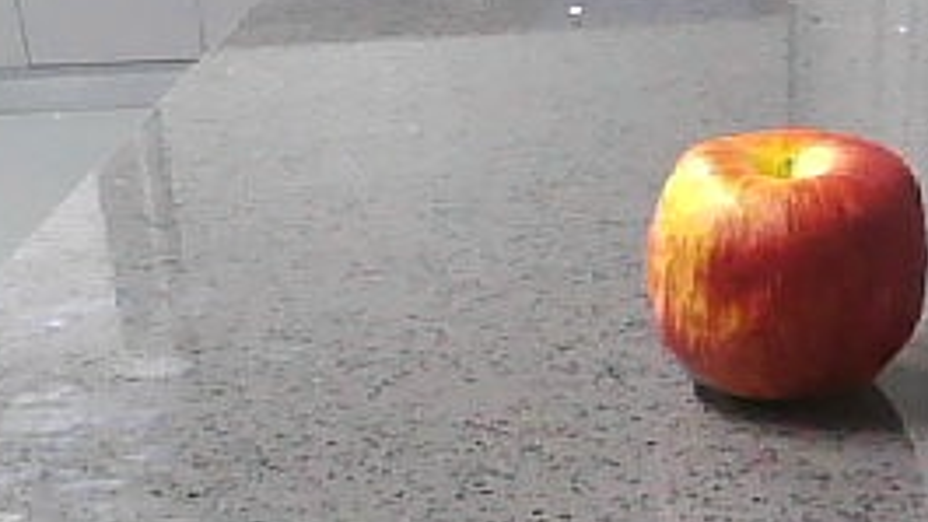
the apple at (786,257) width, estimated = 6.8 cm.
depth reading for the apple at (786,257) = 40.9 cm.
